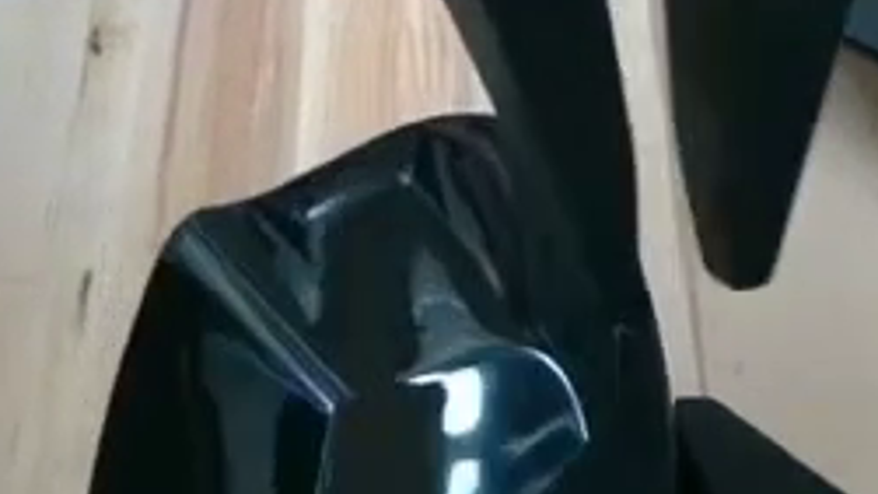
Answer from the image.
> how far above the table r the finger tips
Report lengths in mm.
105
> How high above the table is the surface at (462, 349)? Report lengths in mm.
94
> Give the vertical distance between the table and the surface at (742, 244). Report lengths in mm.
114
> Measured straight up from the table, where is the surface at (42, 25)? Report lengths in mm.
0
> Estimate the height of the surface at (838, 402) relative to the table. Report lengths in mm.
0
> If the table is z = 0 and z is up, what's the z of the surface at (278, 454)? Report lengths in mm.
85
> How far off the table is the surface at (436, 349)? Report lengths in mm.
93
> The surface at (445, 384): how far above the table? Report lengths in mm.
92
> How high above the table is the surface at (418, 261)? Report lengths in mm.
94
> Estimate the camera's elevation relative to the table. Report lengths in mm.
211
